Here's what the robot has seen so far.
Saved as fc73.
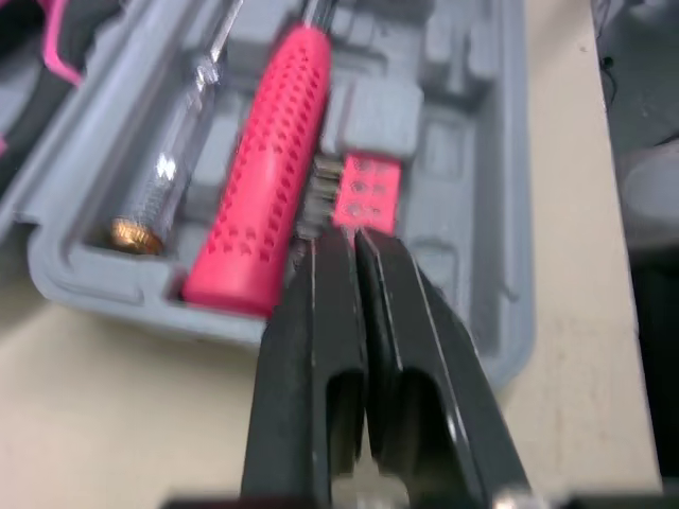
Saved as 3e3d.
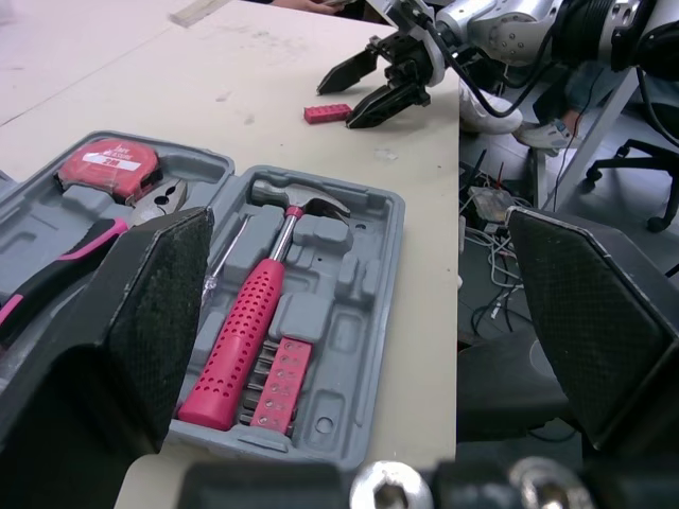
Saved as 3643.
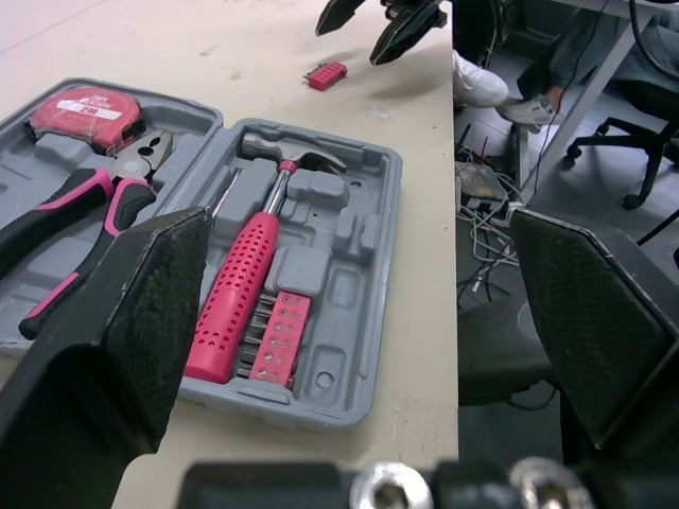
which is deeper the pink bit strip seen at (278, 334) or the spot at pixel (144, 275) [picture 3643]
The pink bit strip seen at (278, 334) is more distant.
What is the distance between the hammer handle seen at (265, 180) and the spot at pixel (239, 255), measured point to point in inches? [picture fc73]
~0.9 inches
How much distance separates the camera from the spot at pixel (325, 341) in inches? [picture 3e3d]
The depth is 8.9 inches.
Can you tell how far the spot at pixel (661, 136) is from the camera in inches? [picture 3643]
I'd estimate 51.5 inches.
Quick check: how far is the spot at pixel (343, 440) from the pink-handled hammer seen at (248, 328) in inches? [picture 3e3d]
Roughly 2.8 inches in a straight line.
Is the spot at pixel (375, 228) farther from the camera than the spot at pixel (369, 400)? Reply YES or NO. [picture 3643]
YES.
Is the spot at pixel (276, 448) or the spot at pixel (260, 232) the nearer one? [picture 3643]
The spot at pixel (276, 448) is closer to the camera.
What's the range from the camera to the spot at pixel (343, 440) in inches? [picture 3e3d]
Close to 7.6 inches.
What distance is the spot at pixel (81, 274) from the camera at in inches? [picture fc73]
About 3.7 inches.
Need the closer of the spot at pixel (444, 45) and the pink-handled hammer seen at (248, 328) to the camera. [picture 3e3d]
I'd say the pink-handled hammer seen at (248, 328).
